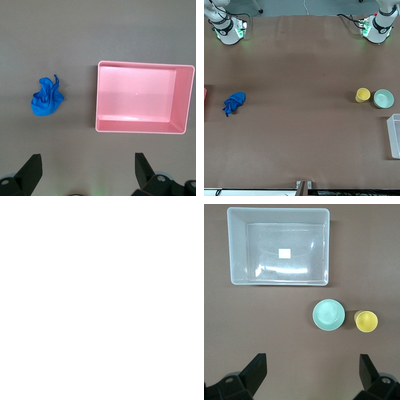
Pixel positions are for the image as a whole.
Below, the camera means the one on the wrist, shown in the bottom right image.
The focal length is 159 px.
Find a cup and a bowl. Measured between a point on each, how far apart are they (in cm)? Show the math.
Cup: pixel (367, 321), depth ≈ 59.6 cm
Bowl: pixel (329, 314), depth ≈ 63.9 cm
Difference in the image plane ≈ 14.3 cm
Depth difference = 63.9 - 59.6 = 4.3 cm
Total distance = sqrt(difference in the image plane^2 + depth difference^2) = sqrt(14.3^2 + 4.3^2) = 14.9 cm
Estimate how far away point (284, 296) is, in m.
0.626
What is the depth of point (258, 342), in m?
0.648
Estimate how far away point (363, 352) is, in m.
0.660
